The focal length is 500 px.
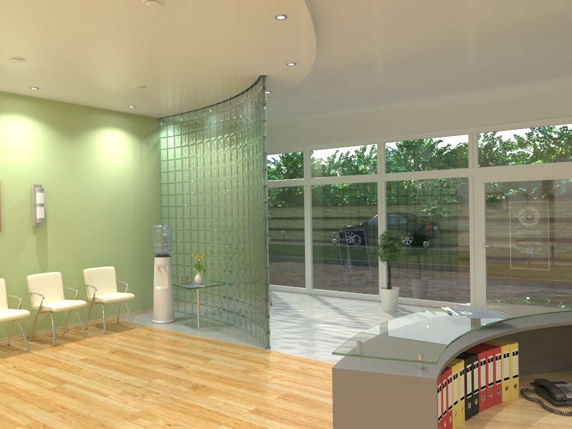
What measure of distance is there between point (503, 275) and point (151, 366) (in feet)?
18.0

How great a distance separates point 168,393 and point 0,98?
4.63 m

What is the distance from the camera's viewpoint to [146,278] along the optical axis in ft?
27.7

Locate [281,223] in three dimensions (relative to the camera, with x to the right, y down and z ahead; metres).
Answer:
(-0.09, 0.19, 10.45)

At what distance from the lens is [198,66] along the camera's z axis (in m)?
5.61

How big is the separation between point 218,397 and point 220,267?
3.23 meters

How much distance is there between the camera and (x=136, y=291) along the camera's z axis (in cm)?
828

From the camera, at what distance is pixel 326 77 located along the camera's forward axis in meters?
6.74

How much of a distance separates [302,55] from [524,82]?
150 inches

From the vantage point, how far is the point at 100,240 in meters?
7.75

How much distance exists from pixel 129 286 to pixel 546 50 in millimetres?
6837

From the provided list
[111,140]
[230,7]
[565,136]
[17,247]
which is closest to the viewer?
[230,7]

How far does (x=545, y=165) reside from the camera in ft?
24.3

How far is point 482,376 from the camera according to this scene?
2.39 metres

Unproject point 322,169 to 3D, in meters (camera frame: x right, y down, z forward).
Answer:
(0.71, -0.89, 9.82)

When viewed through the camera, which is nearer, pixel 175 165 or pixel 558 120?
pixel 558 120

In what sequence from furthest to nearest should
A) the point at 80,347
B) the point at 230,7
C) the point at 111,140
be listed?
the point at 111,140, the point at 80,347, the point at 230,7

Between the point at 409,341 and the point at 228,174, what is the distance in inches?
219

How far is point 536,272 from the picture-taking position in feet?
24.7

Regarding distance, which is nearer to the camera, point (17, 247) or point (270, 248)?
point (17, 247)

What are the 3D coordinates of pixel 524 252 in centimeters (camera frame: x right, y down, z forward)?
(368, 58, 763)

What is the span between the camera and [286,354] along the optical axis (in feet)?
19.2

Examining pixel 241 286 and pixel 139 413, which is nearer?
pixel 139 413
